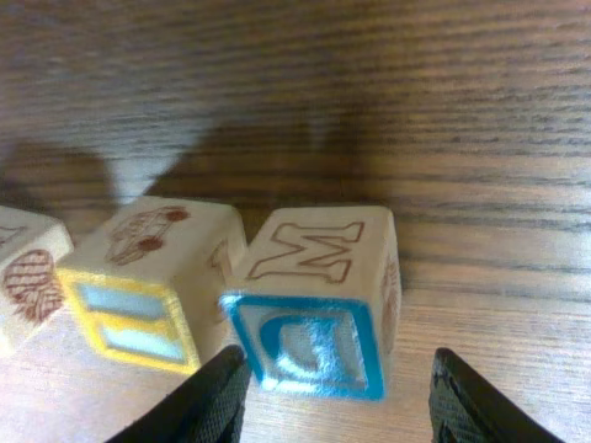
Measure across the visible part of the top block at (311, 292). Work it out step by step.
Physical size ~ 4.0 cm
Opposite edges: (304, 391), (318, 209)
Size in the image = sqrt((318 - 304)**2 + (391 - 209)**2) = 183 px
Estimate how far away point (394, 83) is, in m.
0.08
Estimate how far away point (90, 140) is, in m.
0.10
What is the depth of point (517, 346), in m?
0.11
